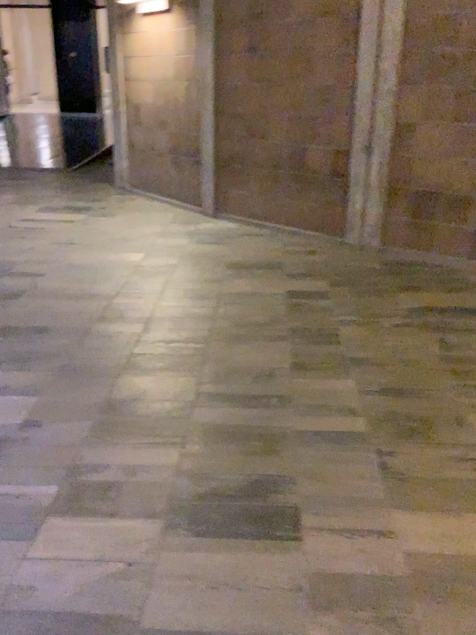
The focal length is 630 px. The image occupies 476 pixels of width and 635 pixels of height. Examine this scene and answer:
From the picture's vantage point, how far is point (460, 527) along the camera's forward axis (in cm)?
204

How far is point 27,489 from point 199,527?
0.65 m

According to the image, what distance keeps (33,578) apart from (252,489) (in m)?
0.79

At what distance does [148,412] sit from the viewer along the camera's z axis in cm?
276

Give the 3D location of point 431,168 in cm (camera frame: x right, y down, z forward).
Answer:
(150, -116, 492)

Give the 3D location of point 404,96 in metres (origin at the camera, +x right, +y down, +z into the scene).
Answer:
(1.29, -1.71, 4.92)

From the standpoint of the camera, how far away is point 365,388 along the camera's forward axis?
2993 millimetres

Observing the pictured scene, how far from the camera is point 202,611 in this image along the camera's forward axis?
1717 mm

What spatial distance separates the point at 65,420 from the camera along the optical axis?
2677 millimetres

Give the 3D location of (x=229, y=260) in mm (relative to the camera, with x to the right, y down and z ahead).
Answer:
(-69, -441, 4908)

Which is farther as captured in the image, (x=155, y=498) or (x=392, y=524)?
(x=155, y=498)

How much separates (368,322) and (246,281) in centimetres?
106

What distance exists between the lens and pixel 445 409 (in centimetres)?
281

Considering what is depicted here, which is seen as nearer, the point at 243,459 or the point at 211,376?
the point at 243,459

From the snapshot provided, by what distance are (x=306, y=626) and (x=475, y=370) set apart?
1.91 metres

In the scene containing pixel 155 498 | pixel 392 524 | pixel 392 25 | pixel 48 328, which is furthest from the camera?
pixel 392 25

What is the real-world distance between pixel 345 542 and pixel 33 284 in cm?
315

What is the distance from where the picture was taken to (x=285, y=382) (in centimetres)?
305

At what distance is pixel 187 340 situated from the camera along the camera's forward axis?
11.5 feet

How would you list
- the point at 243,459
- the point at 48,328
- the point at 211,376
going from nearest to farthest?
the point at 243,459 → the point at 211,376 → the point at 48,328

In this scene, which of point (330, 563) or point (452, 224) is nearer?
point (330, 563)

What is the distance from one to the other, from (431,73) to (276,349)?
2.71 meters

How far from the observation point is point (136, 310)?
12.8 feet
